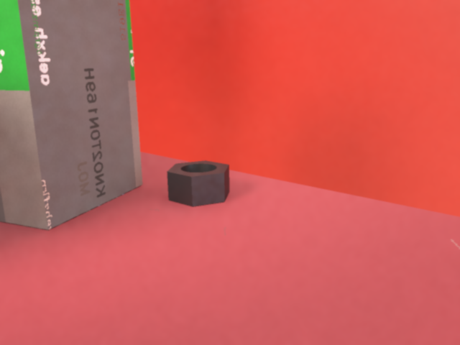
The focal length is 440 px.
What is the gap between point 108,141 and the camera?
193mm

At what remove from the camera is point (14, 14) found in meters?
0.15

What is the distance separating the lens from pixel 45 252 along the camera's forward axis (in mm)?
147

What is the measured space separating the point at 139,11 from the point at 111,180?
520 millimetres

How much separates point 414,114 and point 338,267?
13.04 inches

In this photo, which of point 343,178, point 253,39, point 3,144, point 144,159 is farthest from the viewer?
point 253,39

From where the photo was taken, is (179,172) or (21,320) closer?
(21,320)

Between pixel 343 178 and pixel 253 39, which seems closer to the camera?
pixel 343 178

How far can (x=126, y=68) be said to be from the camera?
20.0cm

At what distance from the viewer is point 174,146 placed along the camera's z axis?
66.0 cm

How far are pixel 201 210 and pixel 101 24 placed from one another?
0.289ft

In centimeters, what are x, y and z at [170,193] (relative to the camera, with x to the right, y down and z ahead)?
(-2.6, 0.9, 19.5)

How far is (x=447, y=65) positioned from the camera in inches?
15.44

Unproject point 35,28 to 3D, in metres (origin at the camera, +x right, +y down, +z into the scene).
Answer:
(-0.067, -0.050, 0.151)

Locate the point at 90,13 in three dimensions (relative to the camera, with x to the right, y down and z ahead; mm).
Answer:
(-56, -64, 176)

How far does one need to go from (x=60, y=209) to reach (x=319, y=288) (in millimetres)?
104

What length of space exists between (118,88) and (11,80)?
50mm

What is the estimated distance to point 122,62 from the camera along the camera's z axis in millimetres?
197

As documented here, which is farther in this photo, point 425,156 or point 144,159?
point 425,156

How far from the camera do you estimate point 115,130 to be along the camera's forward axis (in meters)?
0.20

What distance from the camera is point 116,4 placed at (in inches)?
7.48

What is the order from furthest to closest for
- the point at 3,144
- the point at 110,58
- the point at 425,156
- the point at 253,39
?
1. the point at 253,39
2. the point at 425,156
3. the point at 110,58
4. the point at 3,144

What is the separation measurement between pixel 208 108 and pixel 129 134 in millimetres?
398
